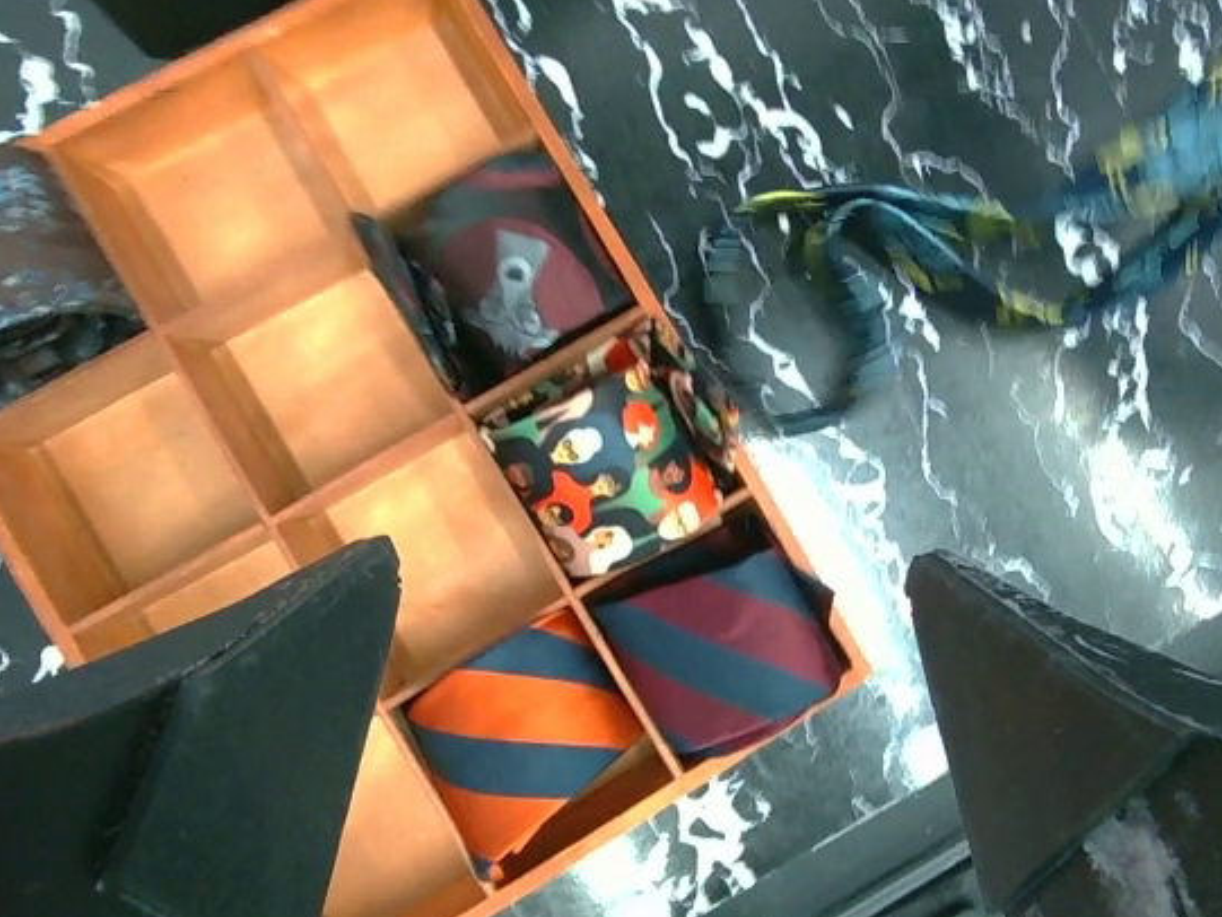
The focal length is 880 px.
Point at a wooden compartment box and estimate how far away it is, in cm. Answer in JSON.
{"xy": [276, 423], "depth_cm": 37.7}
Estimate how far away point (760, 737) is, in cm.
32.7
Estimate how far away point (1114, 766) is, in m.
0.084
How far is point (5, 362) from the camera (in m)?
0.332
